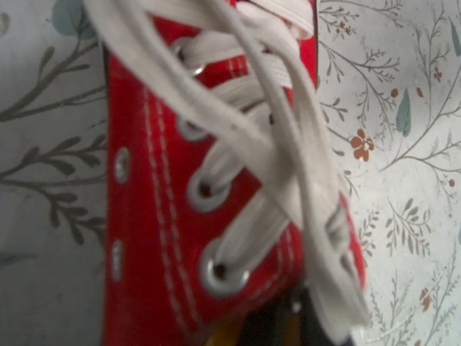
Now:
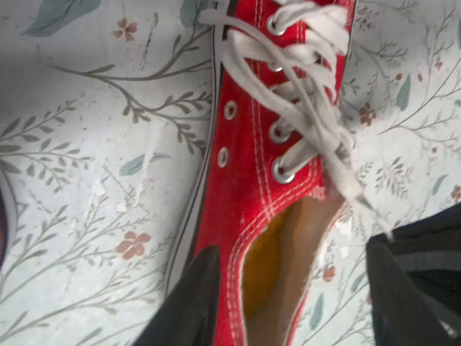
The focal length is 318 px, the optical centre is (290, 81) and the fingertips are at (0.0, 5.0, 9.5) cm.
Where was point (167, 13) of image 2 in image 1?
[27, 15]
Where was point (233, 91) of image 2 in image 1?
[125, 126]
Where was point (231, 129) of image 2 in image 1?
[124, 201]
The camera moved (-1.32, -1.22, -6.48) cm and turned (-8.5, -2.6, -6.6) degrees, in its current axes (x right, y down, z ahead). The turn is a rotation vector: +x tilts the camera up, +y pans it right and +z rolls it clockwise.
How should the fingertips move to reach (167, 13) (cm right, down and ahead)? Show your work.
In image 1: (27, 15)
Lens distortion: small
Without the rotation = (27, 15) rotated by (8.5, 2.6, 6.6) degrees = (50, -63)
Parallax in x = 50 - 167 = -117 px
Pixels from centre = 50 - 290 = -240 px
Depth = (focal length * move right - pixels from centre * move ahead) / parallax = (318 * (-1.32) - (-240) * (-6.48)) / (-117) = (-419.76 - 1555.2) / (-117) = -1974.96 / (-117) = 16.9 cm
Right of the camera: about -6.5 cm
Down from the camera: about -3.4 cm
From the fingertips = (right, down, depth) - fingertips = (-6.5, -3.4, 16.9) - (0.0, 5.0, 9.5) = (-6.5, -8.4, 7.4) cm
Between the fingers? no
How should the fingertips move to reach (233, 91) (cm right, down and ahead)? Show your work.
In image 1: (125, 126)
Lens distortion: small
Without the rotation = (125, 126) rotated by (8.5, 2.6, 6.6) degrees = (142, 60)
Parallax in x = 142 - 233 = -91 px
Pixels from centre = 142 - 290 = -148 px
Depth = (focal length * move right - pixels from centre * move ahead) / parallax = (318 * (-1.32) - (-148) * (-6.48)) / (-91) = (-419.76 - 959.04) / (-91) = -1378.8 / (-91) = 15.2 cm
Right of the camera = (x - centre x) * depth / focal length = (233 - 290) * 15.2 / 318 = -2.7 cm
Down from the camera = (y - centre y) * depth / focal length = (91 - 81) * 15.2 / 318 = 0.5 cm
From the fingertips = (right, down, depth) - fingertips = (-2.7, 0.5, 15.2) - (0.0, 5.0, 9.5) = (-2.7, -4.5, 5.7) cm
Between the fingers? no
